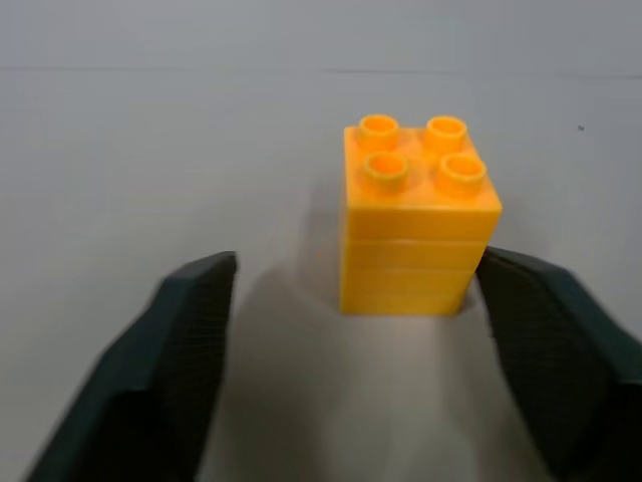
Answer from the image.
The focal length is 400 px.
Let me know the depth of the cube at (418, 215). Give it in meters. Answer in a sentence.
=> The camera sees the cube at (418, 215) at a depth of 0.080 m.
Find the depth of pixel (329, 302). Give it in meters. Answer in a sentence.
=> Along the camera's viewing axis, pixel (329, 302) is 0.111 m out.
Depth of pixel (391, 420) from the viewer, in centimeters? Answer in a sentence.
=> The distance between the lens and pixel (391, 420) is 8.9 cm.
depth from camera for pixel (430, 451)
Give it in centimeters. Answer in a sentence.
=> Looking through the camera, pixel (430, 451) is about 8.4 cm away.
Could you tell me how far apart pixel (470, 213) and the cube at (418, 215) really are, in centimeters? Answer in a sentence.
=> The actual distance between pixel (470, 213) and the cube at (418, 215) is close to 1.0 cm.
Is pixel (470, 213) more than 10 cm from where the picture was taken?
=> No.
